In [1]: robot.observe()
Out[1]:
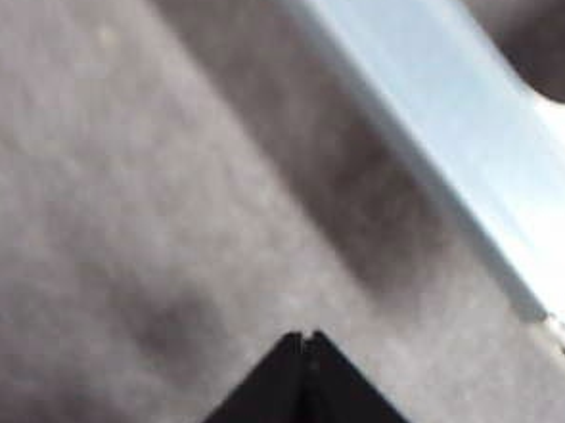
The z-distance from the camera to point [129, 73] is 0.169 m.
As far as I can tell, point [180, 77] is 0.174 m from the camera.
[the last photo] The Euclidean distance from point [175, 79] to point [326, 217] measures 0.042 m.
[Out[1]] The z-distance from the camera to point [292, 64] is 0.189 m.
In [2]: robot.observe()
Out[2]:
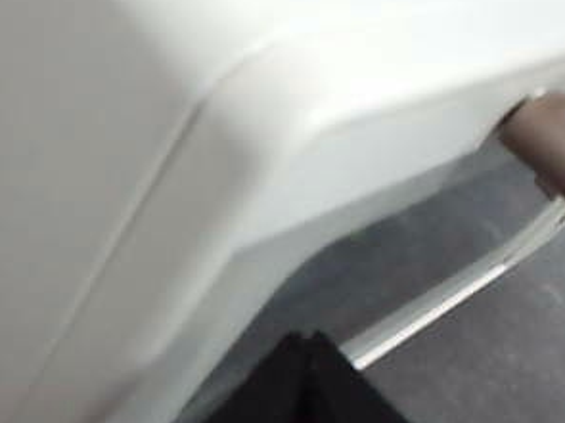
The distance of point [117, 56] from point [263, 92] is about 0.021 m.
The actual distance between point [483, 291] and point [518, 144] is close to 0.298 m.
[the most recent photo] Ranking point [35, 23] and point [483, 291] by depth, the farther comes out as point [483, 291].
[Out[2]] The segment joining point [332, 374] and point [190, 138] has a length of 0.036 m.
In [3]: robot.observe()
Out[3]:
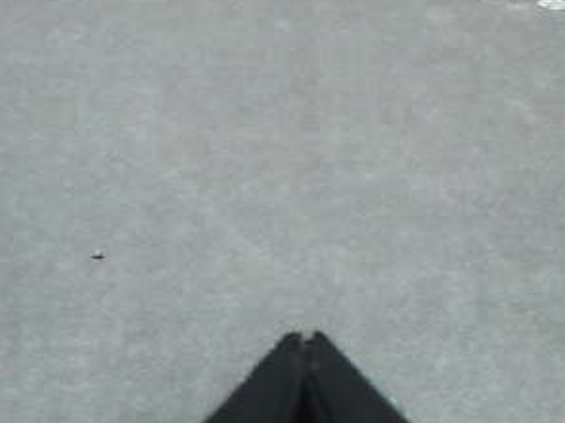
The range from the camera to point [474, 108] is 0.362 m.
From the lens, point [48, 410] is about 0.247 m away.
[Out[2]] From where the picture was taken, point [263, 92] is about 0.103 m away.
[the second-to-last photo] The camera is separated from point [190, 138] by 0.107 m.
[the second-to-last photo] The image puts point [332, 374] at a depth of 0.113 m.
